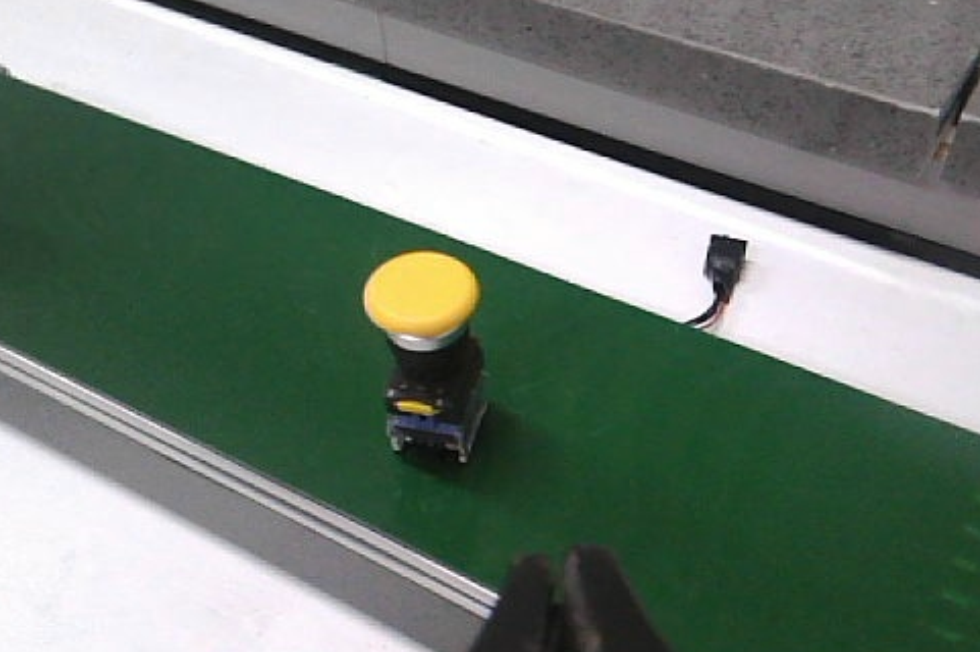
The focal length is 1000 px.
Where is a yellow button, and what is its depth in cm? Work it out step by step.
Position in the image: (422, 294)
Edge pixels: (363, 294), (477, 294)
Size in pixels = 477 - 363 = 114 px
Real size ≈ 3.6 cm
Distance from the camera = focal length · real size / size in pixels = 1000 · 3.6 / 114 = 31.6 cm
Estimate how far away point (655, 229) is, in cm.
57.2
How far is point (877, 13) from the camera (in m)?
0.548
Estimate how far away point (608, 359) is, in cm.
40.8
